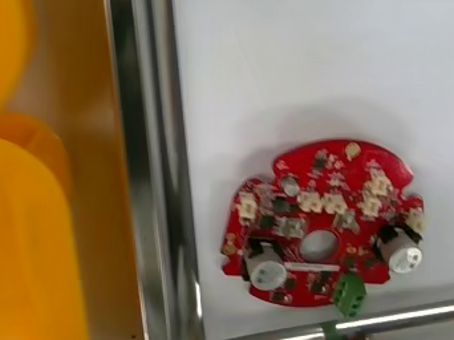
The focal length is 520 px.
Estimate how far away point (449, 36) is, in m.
0.23
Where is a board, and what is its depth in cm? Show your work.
Position in the image: (324, 222)
Edge pixels: (229, 211), (421, 237)
Apparent span = sqrt((421 - 229)**2 + (237 - 211)**2) = 194 px
Actual span ~ 9.0 cm
Depth = focal length * actual span / apparent span = 520 * 9.0 / 194 = 24.1 cm
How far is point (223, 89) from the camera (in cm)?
21.8
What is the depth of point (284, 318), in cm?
26.0
